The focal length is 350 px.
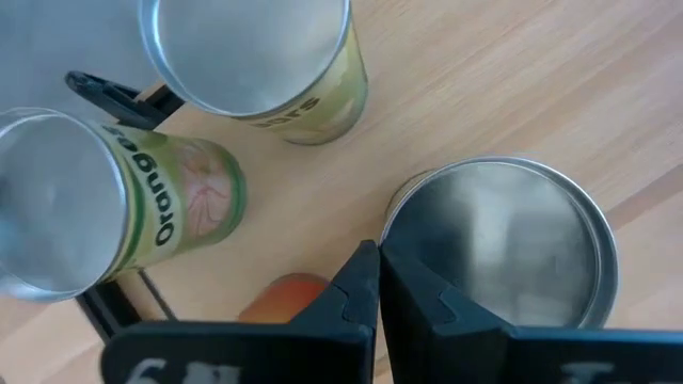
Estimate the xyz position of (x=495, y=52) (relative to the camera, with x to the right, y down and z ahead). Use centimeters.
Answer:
(8.1, -7.7, 18.4)

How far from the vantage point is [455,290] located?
2.82 inches

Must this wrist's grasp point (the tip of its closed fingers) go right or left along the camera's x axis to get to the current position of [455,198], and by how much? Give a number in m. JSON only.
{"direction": "right", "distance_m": 0.028}

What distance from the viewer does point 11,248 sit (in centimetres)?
12.5

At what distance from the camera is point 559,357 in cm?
3.5

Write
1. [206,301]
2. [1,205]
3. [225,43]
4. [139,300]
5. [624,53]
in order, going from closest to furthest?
[225,43], [1,205], [624,53], [206,301], [139,300]

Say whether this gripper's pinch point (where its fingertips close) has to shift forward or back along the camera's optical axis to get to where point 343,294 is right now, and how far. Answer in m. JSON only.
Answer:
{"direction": "back", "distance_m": 0.041}

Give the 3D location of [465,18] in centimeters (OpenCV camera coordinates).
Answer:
(6.5, -9.5, 18.4)

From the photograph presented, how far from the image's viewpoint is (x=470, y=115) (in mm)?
189

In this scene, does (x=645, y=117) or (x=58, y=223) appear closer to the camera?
(x=58, y=223)

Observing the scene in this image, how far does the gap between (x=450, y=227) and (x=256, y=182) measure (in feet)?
0.42

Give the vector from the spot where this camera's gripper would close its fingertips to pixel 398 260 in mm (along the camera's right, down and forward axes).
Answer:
(4, -2, -22)

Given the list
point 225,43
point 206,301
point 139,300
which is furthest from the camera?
point 139,300

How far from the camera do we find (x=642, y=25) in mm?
173

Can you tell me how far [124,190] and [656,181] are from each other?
293mm

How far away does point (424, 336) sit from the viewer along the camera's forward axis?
0.204ft

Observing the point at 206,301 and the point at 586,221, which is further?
the point at 206,301

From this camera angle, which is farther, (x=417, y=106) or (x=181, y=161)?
(x=417, y=106)

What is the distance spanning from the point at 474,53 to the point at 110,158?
0.18 m

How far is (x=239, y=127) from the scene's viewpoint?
0.677 ft

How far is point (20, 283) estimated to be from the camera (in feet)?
0.40

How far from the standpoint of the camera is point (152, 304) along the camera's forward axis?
0.792 feet

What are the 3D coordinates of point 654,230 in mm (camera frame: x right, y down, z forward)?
(201, 23, 221)

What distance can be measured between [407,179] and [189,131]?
13.5 centimetres

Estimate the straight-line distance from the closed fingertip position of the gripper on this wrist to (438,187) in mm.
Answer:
32

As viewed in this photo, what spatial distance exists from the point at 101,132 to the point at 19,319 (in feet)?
0.97

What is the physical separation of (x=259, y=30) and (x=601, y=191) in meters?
0.19
